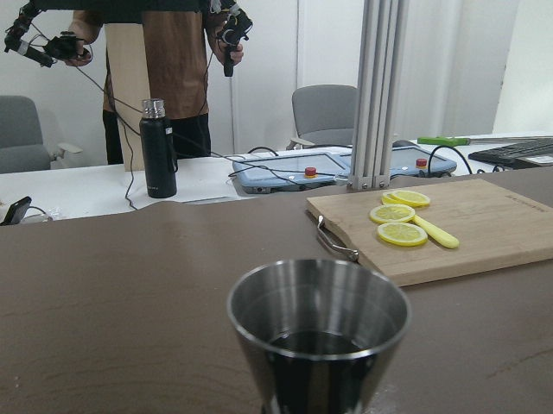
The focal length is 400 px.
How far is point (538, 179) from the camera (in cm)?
74.9
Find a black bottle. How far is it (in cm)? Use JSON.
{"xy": [156, 133], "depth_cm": 91.5}
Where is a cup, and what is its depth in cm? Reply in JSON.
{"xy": [321, 325], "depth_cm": 20.8}
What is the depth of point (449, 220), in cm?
54.0
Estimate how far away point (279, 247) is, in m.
0.51
